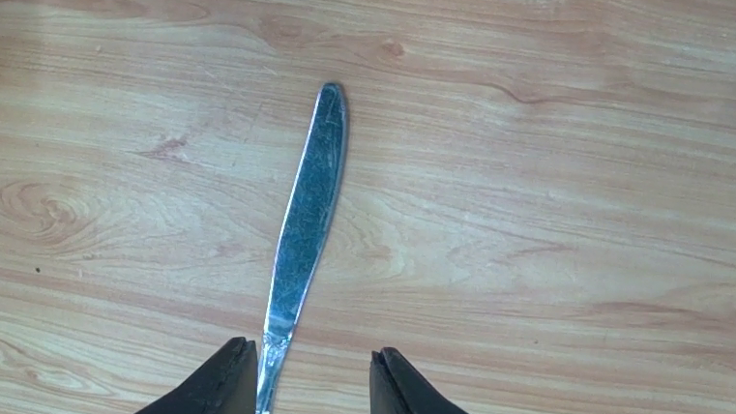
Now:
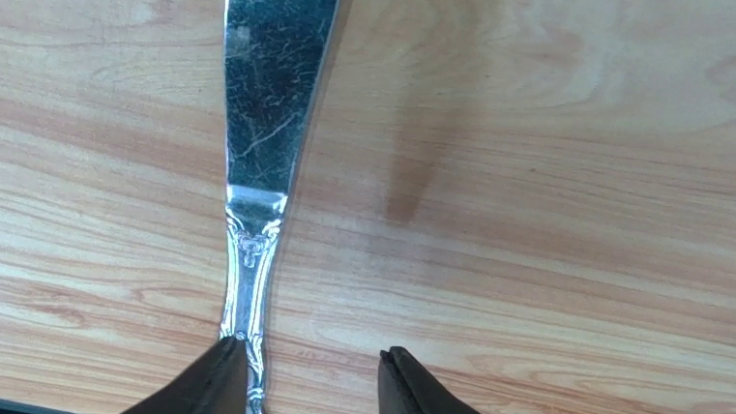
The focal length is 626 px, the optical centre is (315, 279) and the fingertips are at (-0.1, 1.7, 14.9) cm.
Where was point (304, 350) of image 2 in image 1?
out of view
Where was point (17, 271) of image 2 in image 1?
[135, 396]
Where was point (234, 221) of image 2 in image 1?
[267, 337]
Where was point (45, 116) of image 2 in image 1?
[166, 302]
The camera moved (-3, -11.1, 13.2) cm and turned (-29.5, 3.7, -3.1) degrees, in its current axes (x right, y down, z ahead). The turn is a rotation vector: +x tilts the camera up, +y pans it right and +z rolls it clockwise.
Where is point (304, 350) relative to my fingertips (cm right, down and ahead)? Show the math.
Match in image 1: out of view, so can't triangulate
Depth ≈ 19.3 cm
Right of the camera = (x − centre x) × depth / focal length = (304 − 315) × 19.3 / 626 = -0.3 cm
Down from the camera = (y − centre y) × depth / focal length = (350 − 279) × 19.3 / 626 = 2.2 cm
From the fingertips = (right, down, depth) − fingertips = (-0.3, 2.2, 19.3) − (-0.1, 1.7, 14.9) = (-0.2, 0.5, 4.4) cm
If I closed now, would that point be between the fingertips? no
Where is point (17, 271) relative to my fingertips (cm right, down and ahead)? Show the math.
Match in image 1: (135, 396)
Lens distortion: small
Corrected for the turn = (135, 396) rotated by (29.5, -3.7, 3.1) degrees = (83, 51)
Shift in y = 51 − 271 = -220 px
Pixels from centre = 51 − 279 = -228 px
Depth = (focal length × move down − pixels from centre × move ahead) / shift = (626 × (-11.1) − (-228) × 13.2) / (-220) = (-6948.6 − (-3009.6)) / (-220) = -3939 / (-220) = 17.9 cm
Right of the camera = (x − centre x) × depth / focal length = (17 − 315) × 17.9 / 626 = -8.5 cm
Down from the camera = (y − centre y) × depth / focal length = (271 − 279) × 17.9 / 626 = -0.2 cm
From the fingertips = (right, down, depth) − fingertips = (-8.5, -0.2, 17.9) − (-0.1, 1.7, 14.9) = (-8.4, -1.9, 3.0) cm
If I closed now, would that point be between the fingertips? no
